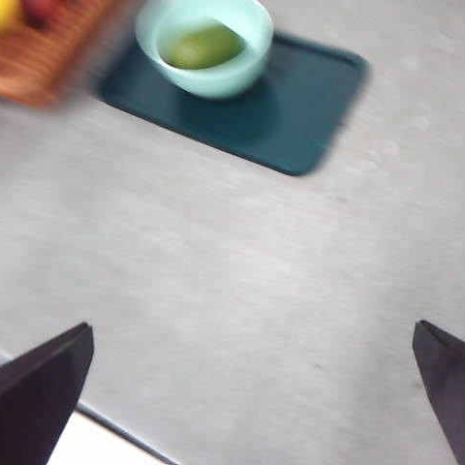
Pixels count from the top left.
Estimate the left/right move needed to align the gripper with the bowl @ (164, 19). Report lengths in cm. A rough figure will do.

9 cm left.

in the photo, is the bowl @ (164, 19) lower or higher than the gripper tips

Higher.

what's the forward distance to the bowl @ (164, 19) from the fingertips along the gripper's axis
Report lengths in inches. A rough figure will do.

15 in.

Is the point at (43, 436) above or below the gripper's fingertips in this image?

Below.

